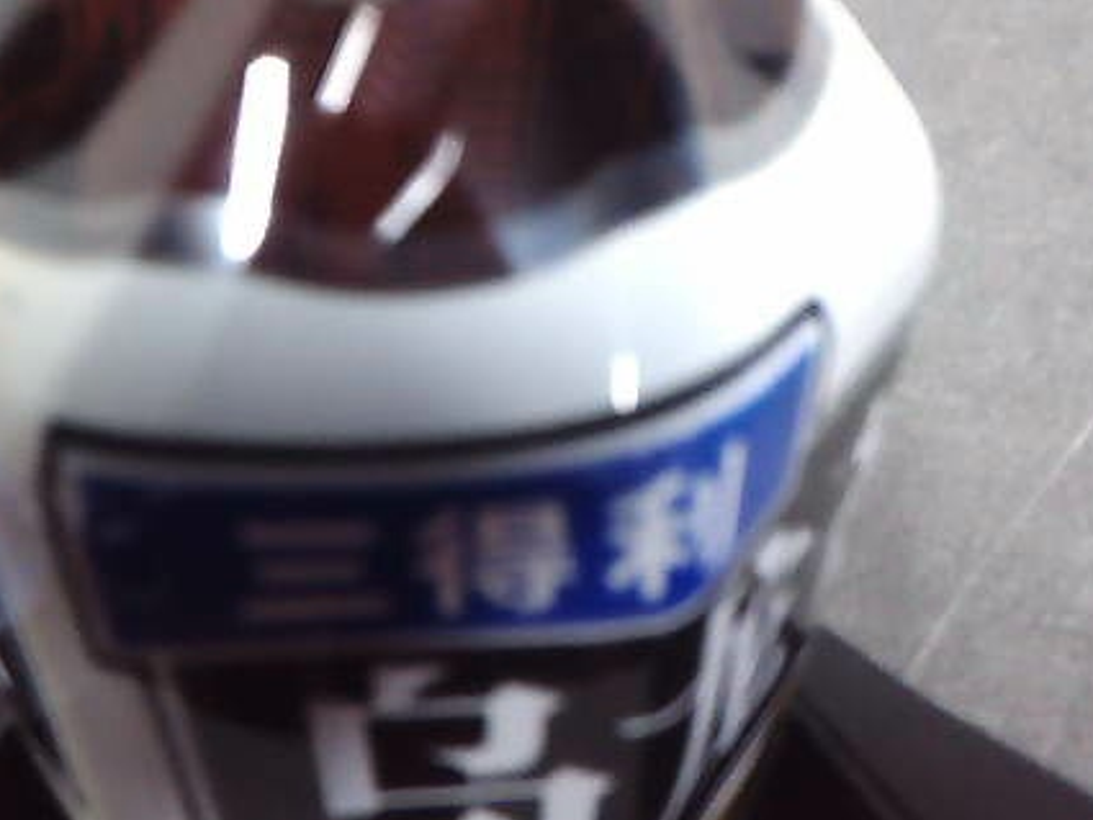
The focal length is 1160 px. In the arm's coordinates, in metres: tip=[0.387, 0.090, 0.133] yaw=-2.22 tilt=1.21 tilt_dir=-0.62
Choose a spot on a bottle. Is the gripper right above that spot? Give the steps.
Bottle: pixel (369, 253)
Going straight down, the gripper lands at: (418, 560)
Gap right in the picture ≈ 0.001 m
Gap up in the picture ≈ -0.026 m (measured parallel to the ground, though from here the point appears above the landing spot)
Picture right, in the arm's axes = (cos(yaw), sin(yaw)) = (cos(-2.22), sin(-2.22)) = (-0.605, -0.797)
Picture up, in the arm's axes = (-sin(yaw), cos(yaw)) = (0.797, -0.605)
Move = gap right * picture right + gap up * picture up = 0.001 * (-0.605, -0.797) + (-0.026) * (0.797, -0.605) = (-0.021, 0.015) m
Goal = tip + move = (0.387, 0.090) + (-0.021, 0.015) = (0.366, 0.105) m
Distance to move = sqrt((-0.021)^2 + 0.015^2) = 0.026 m
Lined up (within 0.02 m)? 0.026 >= 0.02, so no
